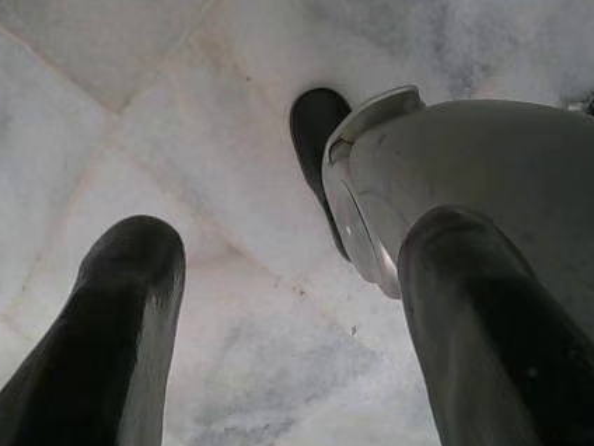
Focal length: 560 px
Euclidean pixel x=259, y=356–pixel x=178, y=257 (mm) = 563
pixel x=259, y=356 distance from viewpoint (mm) = 644
depth at pixel x=115, y=195 (mm) = 598
point-to-point distance pixel x=91, y=312–pixel x=479, y=55 (mm) = 580
camera range to pixel x=479, y=55 (mm) = 579
pixel x=178, y=257 depth from viewpoint (mm) = 101
pixel x=202, y=31 observed depth (mm) = 562
pixel x=318, y=415–pixel x=202, y=31 distance (mm) = 445
